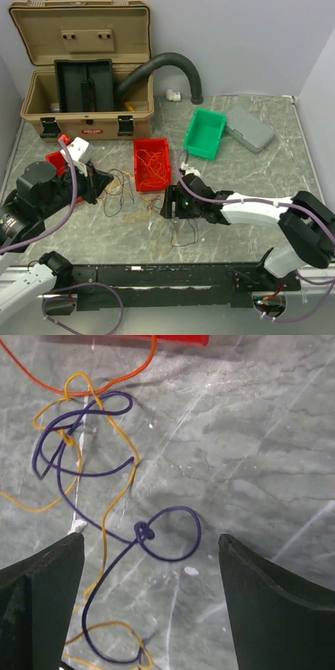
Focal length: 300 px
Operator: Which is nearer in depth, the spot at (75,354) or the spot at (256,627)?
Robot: The spot at (256,627).
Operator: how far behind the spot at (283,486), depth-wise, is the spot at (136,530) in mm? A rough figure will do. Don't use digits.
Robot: Forty-two millimetres.
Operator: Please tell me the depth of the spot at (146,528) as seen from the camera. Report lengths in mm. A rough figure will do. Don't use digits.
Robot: One hundred seventy-five millimetres.
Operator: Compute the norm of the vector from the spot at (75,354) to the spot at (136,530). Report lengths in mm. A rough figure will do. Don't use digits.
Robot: One hundred five millimetres.
